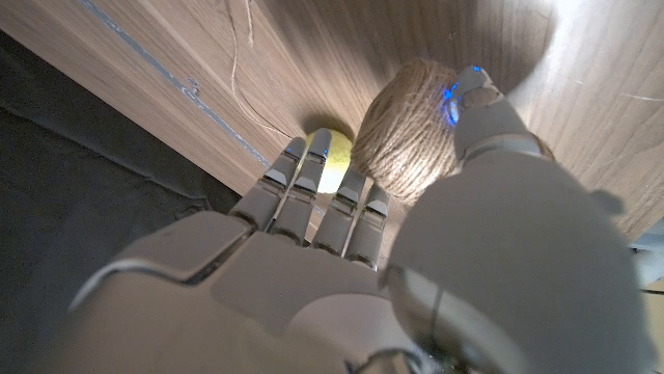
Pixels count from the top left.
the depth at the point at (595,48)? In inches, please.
~5.1 inches

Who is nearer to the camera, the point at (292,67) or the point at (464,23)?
The point at (464,23)

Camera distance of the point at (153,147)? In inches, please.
~19.3 inches

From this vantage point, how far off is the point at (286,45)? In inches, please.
~7.6 inches

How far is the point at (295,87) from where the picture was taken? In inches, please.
~9.1 inches

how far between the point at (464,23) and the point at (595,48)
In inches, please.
~2.8 inches

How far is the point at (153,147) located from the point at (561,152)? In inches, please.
~25.6 inches

